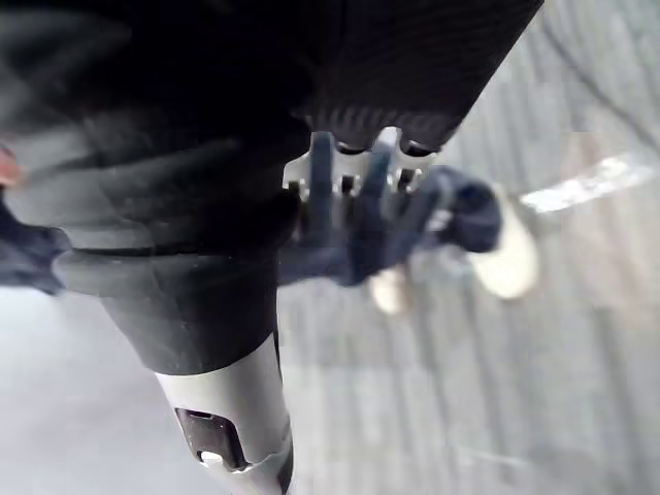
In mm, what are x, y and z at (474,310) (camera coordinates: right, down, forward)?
(297, 100, 608)

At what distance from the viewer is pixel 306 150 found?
0.064 meters

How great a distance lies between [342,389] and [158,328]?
831 millimetres

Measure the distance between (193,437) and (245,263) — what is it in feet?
0.228

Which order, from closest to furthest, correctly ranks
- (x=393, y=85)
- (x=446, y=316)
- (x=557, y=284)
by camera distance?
1. (x=393, y=85)
2. (x=557, y=284)
3. (x=446, y=316)

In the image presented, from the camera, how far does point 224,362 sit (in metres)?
0.082

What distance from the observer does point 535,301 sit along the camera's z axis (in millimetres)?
539

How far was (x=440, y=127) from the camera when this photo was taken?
0.081 m

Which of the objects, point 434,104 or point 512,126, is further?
point 512,126

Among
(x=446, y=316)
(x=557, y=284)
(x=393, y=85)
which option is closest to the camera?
(x=393, y=85)

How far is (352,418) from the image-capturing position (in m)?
0.808

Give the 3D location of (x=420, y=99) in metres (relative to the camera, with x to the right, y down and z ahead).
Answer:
(0.022, -0.036, 0.070)

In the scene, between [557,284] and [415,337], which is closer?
[557,284]

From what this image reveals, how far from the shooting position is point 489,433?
23.06 inches

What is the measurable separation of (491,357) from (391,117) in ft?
2.074

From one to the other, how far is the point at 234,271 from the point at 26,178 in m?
0.038

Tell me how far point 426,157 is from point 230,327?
0.080 metres

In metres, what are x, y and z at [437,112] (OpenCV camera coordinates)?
(0.028, -0.035, 0.075)

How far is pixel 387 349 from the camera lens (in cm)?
74.9

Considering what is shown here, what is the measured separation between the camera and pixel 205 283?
66mm

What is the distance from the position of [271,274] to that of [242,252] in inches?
0.50

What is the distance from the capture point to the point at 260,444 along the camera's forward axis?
10.6 cm

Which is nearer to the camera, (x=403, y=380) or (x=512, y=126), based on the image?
(x=512, y=126)
